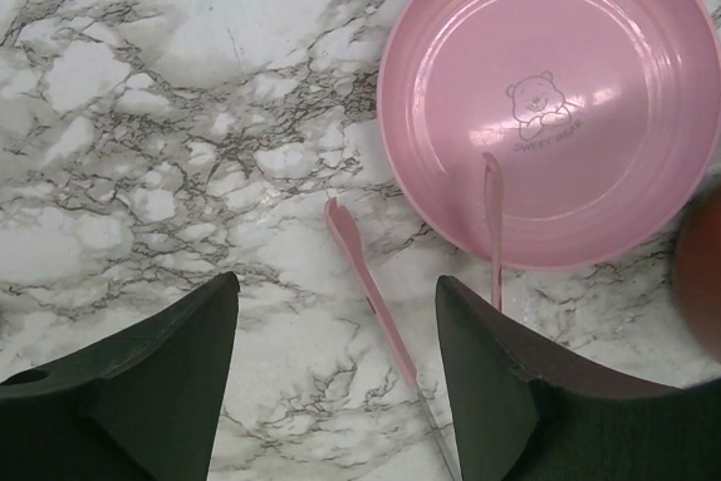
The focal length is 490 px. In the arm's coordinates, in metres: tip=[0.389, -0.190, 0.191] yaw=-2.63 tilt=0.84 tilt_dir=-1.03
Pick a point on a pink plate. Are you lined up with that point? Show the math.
Pink plate: at (557, 52)
Where the gripper would land, going straight down: (356, 245)
Gap right in the image ~ 0.125 m
Gap up in the image ~ 0.123 m
Image right, in the arm's axes = (cos(yaw), sin(yaw)) = (cos(-2.63), sin(-2.63)) = (-0.872, -0.490)
Image up, in the arm's axes = (-sin(yaw), cos(yaw)) = (0.490, -0.872)
Move = gap right * image right + gap up * image up = 0.125 * (-0.872, -0.490) + 0.123 * (0.490, -0.872) = (-0.049, -0.169) m
Goal = tip + move = (0.389, -0.190) + (-0.049, -0.169) = (0.340, -0.359) m
Distance to move = sqrt((-0.049)**2 + (-0.169)**2) = 0.176 m
Lined up (within 0.02 m)? 0.176 >= 0.02, so no
